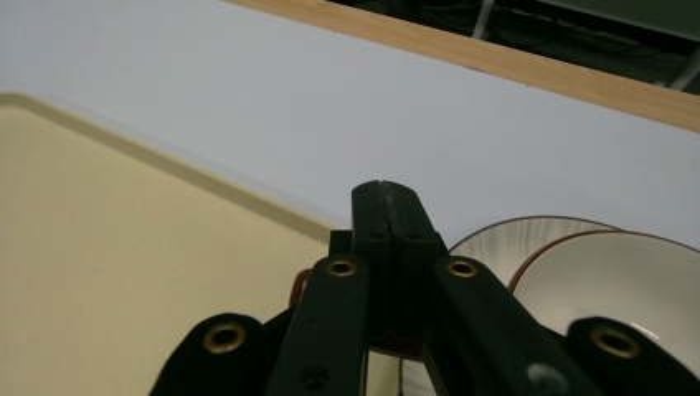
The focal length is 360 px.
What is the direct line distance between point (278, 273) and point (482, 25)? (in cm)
Roughly 160.3 cm in a straight line.
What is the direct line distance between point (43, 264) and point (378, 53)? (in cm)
Roughly 31.4 cm in a straight line.
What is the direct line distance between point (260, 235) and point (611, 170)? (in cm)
Roughly 26.0 cm in a straight line.
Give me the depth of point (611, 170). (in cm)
Point (611, 170) sits about 26.7 cm away.
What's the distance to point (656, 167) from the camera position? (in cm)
It's roughly 27.0 cm from the lens.
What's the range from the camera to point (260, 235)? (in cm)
About 22.4 cm from the camera.
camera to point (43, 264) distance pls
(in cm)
About 21.1 cm from the camera.
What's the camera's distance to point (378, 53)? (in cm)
About 35.4 cm.
